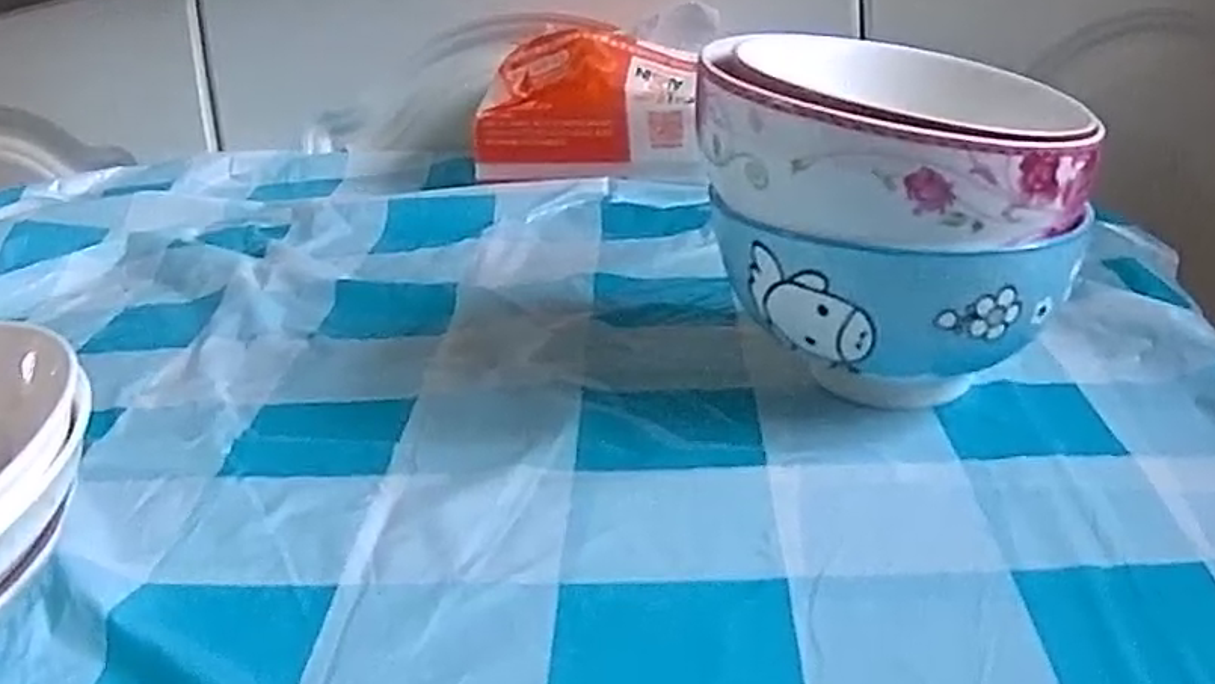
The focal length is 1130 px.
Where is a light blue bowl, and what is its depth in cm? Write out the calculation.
Location: (886, 328)
Edges: (739, 299), (1049, 311)
Size in pixels = sqrt((1049 - 739)^2 + (311 - 299)^2) = 310 px
Actual size: about 8.7 cm
Depth = focal length * actual size / size in pixels = 1130 * 8.7 / 310 = 31.7 cm
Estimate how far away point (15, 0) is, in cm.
57.9
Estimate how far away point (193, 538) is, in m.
0.283
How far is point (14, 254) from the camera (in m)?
0.486
